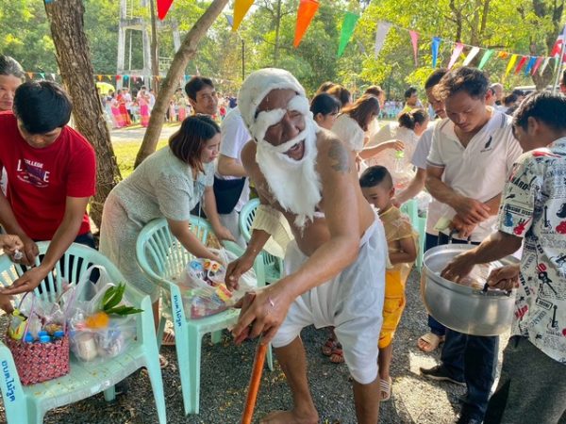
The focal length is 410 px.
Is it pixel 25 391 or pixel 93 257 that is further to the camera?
pixel 93 257

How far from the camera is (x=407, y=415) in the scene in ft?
7.89

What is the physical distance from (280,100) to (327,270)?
71 centimetres

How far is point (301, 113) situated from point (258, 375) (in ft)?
3.29

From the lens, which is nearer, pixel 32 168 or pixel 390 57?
pixel 32 168

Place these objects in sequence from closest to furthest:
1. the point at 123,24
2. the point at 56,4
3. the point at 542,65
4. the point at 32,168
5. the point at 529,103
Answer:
1. the point at 529,103
2. the point at 32,168
3. the point at 56,4
4. the point at 542,65
5. the point at 123,24

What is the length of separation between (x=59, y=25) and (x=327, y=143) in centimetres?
321

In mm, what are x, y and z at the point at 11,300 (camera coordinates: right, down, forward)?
(-1362, 443, 2078)

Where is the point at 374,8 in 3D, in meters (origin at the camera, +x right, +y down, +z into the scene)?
(2.33, -5.14, 10.46)

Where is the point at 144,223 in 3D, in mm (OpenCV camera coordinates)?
(-871, 74, 2607)

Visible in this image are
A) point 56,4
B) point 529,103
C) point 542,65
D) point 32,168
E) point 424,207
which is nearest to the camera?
point 529,103

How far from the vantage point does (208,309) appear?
94.3 inches

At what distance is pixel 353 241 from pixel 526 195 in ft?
2.12

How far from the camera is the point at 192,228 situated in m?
2.84

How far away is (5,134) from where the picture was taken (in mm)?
2145

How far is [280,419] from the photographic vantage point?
7.19 ft

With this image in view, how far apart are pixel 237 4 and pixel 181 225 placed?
2.39 m

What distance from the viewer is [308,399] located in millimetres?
2227

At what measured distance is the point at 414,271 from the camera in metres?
4.59

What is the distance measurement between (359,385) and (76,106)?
3.57 m

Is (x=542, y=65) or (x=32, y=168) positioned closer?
(x=32, y=168)

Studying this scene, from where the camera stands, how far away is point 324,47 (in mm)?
22984

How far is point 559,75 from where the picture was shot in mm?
9922
